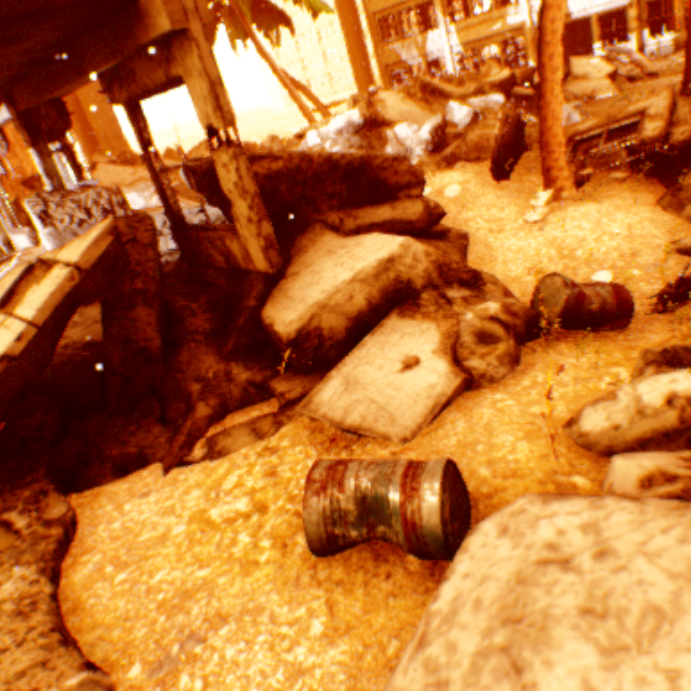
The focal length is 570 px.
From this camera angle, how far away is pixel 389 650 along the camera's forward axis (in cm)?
284

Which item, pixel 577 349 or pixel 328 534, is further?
pixel 577 349

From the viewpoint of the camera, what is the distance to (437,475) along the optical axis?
304 cm

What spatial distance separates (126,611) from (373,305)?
3278mm

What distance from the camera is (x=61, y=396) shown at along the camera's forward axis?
642 centimetres

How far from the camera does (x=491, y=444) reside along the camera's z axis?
3.99 meters

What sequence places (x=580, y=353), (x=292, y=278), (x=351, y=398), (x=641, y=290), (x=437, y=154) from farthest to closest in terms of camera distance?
(x=437, y=154)
(x=641, y=290)
(x=292, y=278)
(x=580, y=353)
(x=351, y=398)

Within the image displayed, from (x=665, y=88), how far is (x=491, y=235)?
38.2 ft

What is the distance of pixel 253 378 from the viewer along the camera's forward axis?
5.92 metres

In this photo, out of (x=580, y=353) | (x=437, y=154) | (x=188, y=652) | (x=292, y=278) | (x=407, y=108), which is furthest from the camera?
(x=407, y=108)

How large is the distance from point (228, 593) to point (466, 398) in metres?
2.35

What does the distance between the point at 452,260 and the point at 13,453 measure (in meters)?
4.57

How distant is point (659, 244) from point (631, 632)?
22.7ft

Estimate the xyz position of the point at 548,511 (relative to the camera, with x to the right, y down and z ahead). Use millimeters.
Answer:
(919, 738, 2631)

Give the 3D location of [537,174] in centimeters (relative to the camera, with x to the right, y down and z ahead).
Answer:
(372, -332, 1079)

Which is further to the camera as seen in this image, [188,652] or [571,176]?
[571,176]

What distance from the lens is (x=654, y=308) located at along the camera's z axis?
625 cm

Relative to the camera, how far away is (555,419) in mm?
4173

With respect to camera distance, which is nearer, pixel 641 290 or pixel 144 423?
pixel 144 423

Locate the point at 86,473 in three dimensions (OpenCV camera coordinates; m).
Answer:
(-2.38, 1.16, 5.41)

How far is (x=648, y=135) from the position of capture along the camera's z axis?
9039mm

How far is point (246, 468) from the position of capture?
4682 mm

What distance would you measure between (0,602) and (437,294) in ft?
13.9
